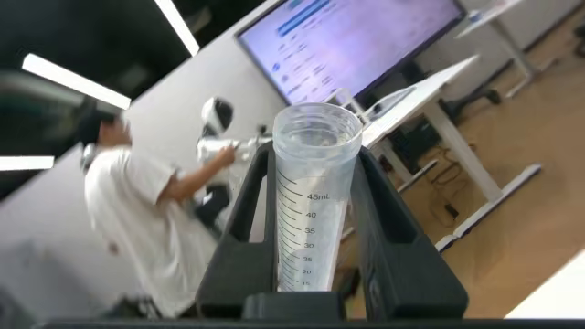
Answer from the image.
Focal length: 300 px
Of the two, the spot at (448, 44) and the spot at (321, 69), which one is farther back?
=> spot at (448, 44)
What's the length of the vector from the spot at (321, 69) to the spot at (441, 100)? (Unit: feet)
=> 4.3
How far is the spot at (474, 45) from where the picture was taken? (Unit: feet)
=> 10.7
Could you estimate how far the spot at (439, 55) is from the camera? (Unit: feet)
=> 10.5
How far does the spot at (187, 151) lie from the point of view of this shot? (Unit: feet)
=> 9.9
